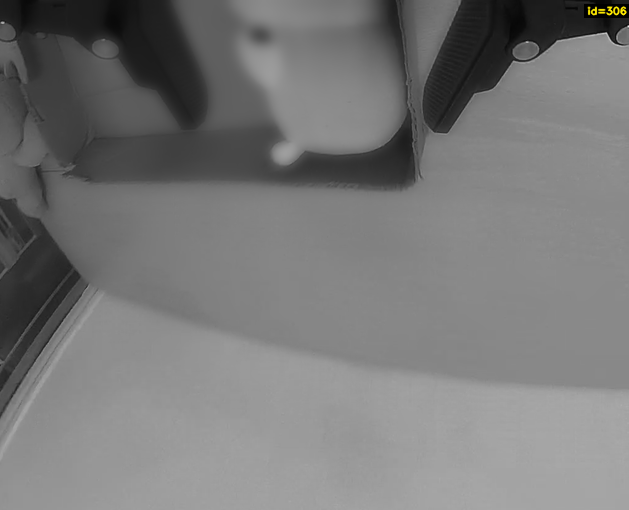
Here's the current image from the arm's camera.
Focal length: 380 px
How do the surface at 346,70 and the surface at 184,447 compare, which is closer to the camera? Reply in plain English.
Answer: The surface at 346,70 is closer to the camera.
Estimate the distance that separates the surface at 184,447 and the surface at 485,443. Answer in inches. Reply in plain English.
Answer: Somewhere around 20.1 in.
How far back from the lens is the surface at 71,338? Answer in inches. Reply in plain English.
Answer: Around 32.6 in.
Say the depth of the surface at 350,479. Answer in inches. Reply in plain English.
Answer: Somewhere near 20.1 in.
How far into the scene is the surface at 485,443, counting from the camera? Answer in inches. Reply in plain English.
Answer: Somewhere near 19.7 in.
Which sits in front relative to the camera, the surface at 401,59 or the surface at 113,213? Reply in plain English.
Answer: The surface at 401,59, it seems.
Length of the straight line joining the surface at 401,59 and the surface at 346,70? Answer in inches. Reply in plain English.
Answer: About 1.2 in, straight-line.
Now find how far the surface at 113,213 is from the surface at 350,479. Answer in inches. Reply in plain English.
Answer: 22.5 in
